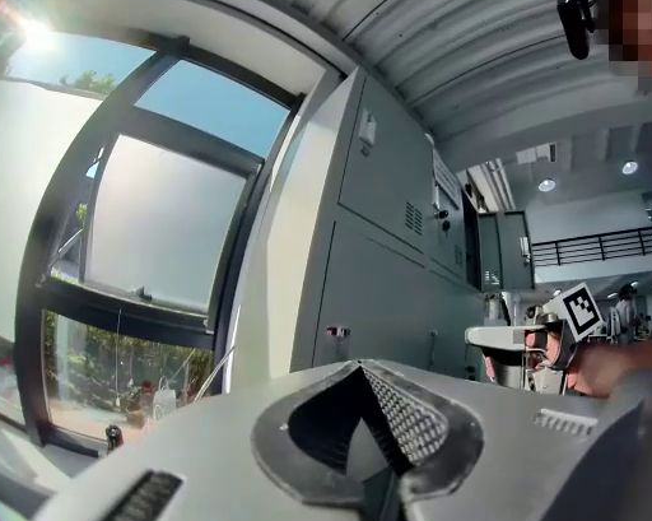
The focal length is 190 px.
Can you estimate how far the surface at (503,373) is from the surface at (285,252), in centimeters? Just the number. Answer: 39.7
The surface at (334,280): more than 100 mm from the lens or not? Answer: yes
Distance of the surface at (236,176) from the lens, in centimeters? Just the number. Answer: 94.0
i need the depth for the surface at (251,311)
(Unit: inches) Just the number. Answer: 17.4
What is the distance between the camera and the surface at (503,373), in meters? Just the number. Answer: 0.180
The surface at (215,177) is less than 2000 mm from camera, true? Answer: yes
